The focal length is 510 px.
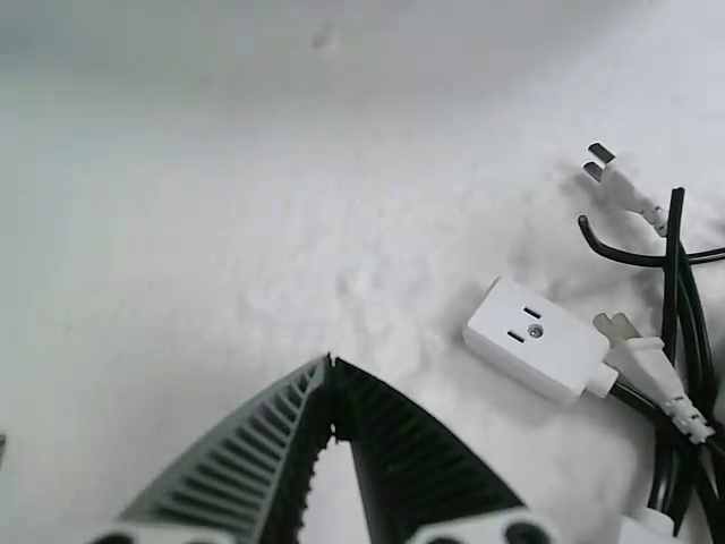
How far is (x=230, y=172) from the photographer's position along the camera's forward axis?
30.3 centimetres

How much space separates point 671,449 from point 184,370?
0.661ft

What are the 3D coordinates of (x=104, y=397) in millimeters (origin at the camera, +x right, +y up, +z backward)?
(-120, -58, -238)

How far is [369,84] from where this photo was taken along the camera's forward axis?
322 millimetres

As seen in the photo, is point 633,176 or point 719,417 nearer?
point 719,417

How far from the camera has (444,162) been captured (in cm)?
27.6

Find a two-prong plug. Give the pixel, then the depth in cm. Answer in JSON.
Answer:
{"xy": [634, 355], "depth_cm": 18.7}

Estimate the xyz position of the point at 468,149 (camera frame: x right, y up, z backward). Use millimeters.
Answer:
(57, 67, -278)

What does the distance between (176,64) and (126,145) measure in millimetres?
82

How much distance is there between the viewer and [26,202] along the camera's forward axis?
0.322 meters

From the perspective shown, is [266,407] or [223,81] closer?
[266,407]

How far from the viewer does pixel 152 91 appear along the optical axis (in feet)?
1.185

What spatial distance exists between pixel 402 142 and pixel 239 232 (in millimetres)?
104

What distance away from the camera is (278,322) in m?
0.243

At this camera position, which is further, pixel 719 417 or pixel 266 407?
pixel 719 417

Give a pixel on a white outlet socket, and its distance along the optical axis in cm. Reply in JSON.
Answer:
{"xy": [532, 338], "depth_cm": 19.7}

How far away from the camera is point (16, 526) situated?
0.214 meters

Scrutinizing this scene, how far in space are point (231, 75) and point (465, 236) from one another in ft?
0.693

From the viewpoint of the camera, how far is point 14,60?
1.384 ft
